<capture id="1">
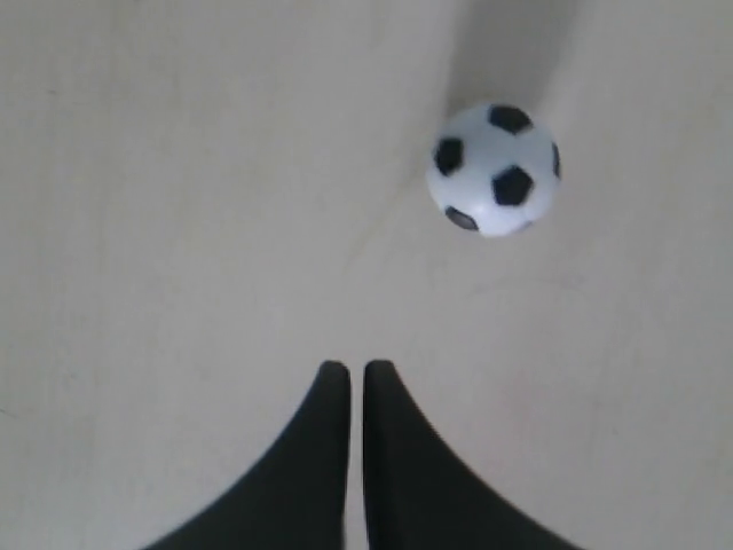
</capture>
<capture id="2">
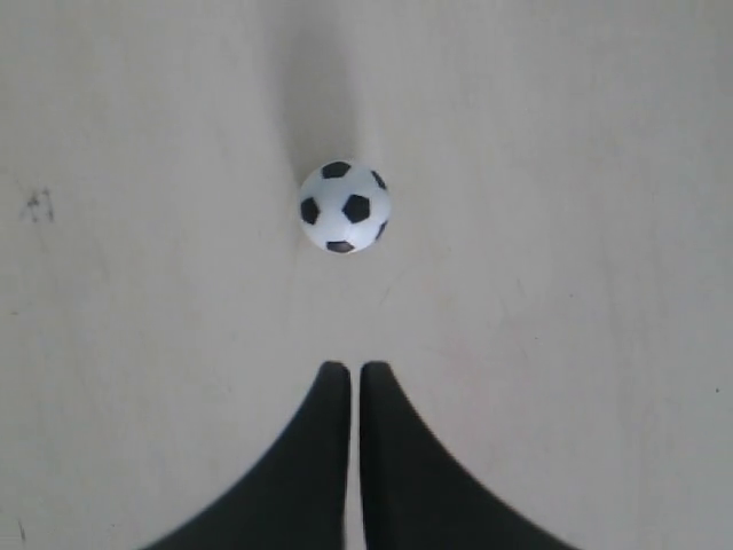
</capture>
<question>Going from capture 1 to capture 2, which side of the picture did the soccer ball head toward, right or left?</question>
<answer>left</answer>
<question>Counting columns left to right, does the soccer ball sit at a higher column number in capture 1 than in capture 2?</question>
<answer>yes</answer>
